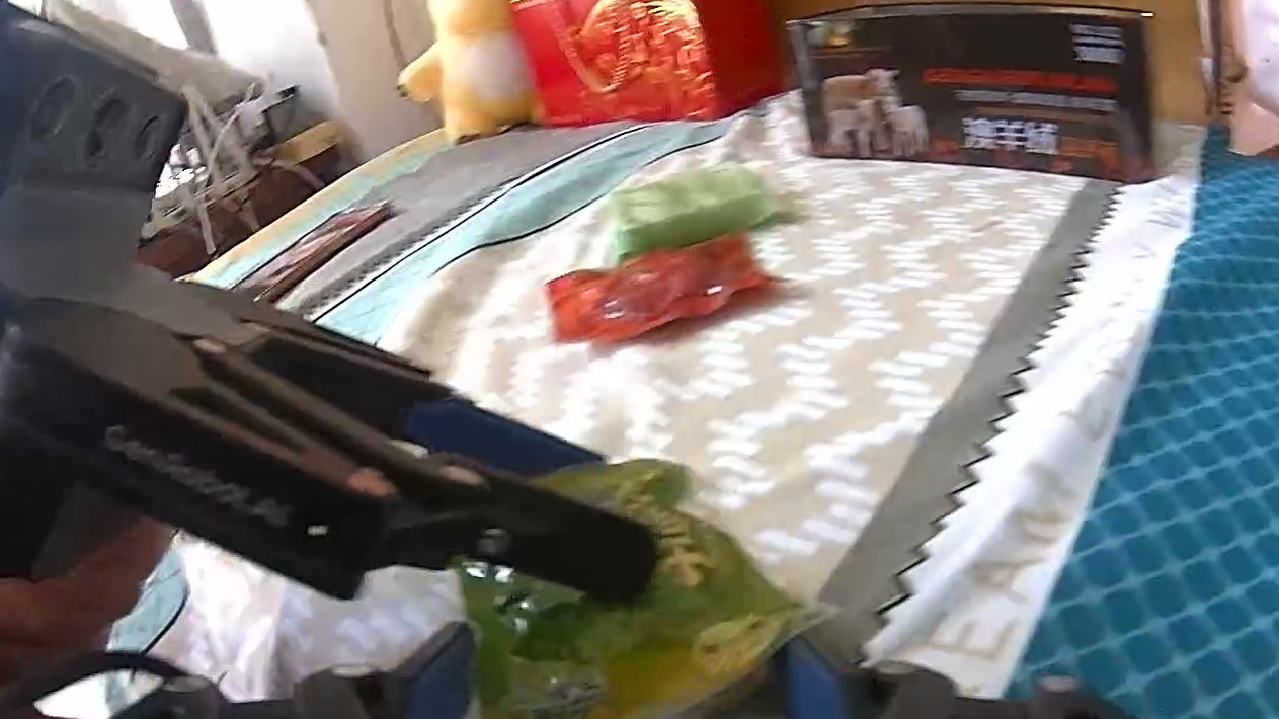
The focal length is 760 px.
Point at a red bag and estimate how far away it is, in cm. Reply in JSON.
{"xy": [653, 290], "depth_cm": 28.5}
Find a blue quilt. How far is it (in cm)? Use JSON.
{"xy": [1256, 582], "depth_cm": 12.0}
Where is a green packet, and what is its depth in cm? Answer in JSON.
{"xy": [688, 207], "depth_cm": 32.7}
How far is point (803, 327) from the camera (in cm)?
25.1
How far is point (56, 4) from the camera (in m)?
0.577
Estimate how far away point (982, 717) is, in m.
0.085
